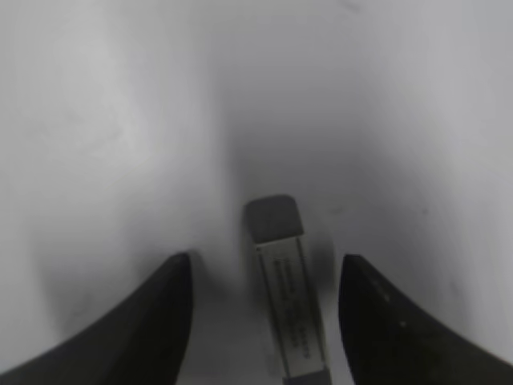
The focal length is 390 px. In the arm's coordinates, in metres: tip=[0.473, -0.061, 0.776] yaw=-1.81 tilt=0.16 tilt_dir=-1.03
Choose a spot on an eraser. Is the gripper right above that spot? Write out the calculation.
Eraser: pixel (287, 305)
Going straight down, the gripper lands at: (263, 281)
Error right in the picture ≈ 0.007 m
Error up in the picture ≈ -0.009 m
Picture right, in the arm's axes = (cos(yaw), sin(yaw)) = (cos(-1.81), sin(-1.81)) = (-0.237, -0.972)
Picture up, in the arm's axes = (-sin(yaw), cos(yaw)) = (0.972, -0.237)
Move = error right × picture right + error up × picture up = 0.007 × (-0.237, -0.972) + (-0.009) × (0.972, -0.237) = (-0.010, -0.005) m
Target = tip + move = (0.473, -0.061) + (-0.010, -0.005) = (0.463, -0.066) m
Length of the move = √((-0.010)² + (-0.005)²) = 0.011 m
Lined up (within 0.02 m)? 0.011 < 0.02, so yes
